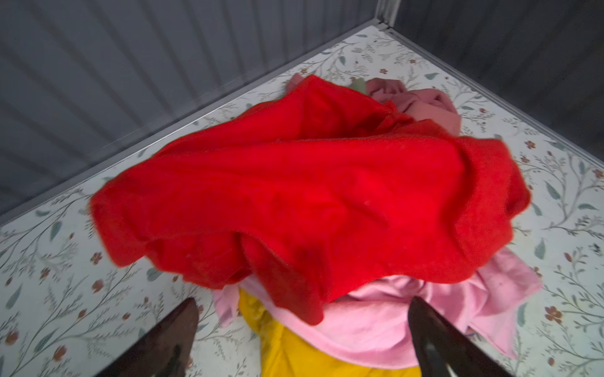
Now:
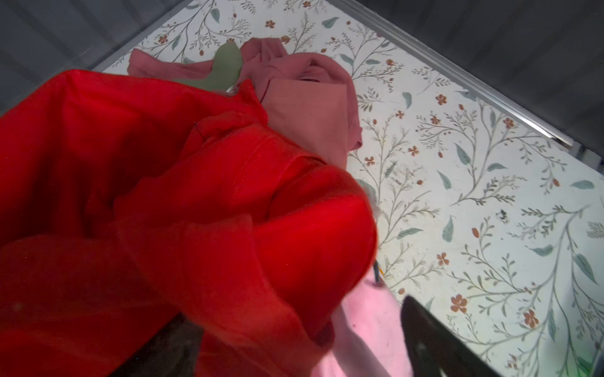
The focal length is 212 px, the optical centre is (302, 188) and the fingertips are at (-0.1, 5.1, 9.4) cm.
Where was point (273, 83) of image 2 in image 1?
[415, 104]
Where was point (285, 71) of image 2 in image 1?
[423, 98]
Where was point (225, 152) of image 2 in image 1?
[426, 128]
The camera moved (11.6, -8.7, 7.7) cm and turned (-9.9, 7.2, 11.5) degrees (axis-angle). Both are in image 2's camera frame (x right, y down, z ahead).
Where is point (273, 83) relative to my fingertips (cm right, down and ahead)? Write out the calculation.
Same point in image 1: (415, 104)
Lens distortion: small
With the camera's turn undone = (415, 104) rotated by (9.9, -7.2, -11.5) degrees = (369, 44)
Parallax in x = 369 − 273 = 96 px
Pixels from centre = 369 − 302 = 67 px
Depth = (focal length × move right − pixels from centre × move ahead) / parallax = (212 × 11.6 − 67 × 7.7) / 96 = (2459.2 − 515.9) / 96 = 1943.3 / 96 = 20.2 cm
Right of the camera ≈ -2.8 cm
Down from the camera ≈ -9.4 cm
From the fingertips = (right, down, depth) − fingertips = (-2.8, -9.4, 20.2) − (-0.1, 5.1, 9.4) = (-2.7, -14.5, 10.8) cm
Between the fingers? no
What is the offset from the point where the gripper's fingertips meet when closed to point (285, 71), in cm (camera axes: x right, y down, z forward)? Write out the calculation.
Same point in image 1: (423, 98)
Lens distortion: small
With the camera's turn undone = (423, 98) rotated by (9.9, -7.2, -11.5) degrees = (376, 36)
Parallax in x = 376 − 285 = 91 px
Pixels from centre = 376 − 302 = 74 px
Depth = (focal length × move right − pixels from centre × move ahead) / parallax = (212 × 11.6 − 74 × 7.7) / 91 = (2459.2 − 569.8) / 91 = 1889.4 / 91 = 20.8 cm
Right of the camera ≈ -1.6 cm
Down from the camera ≈ -10.8 cm
From the fingertips = (right, down, depth) − fingertips = (-1.6, -10.8, 20.8) − (-0.1, 5.1, 9.4) = (-1.5, -15.9, 11.4) cm
Between the fingers? no
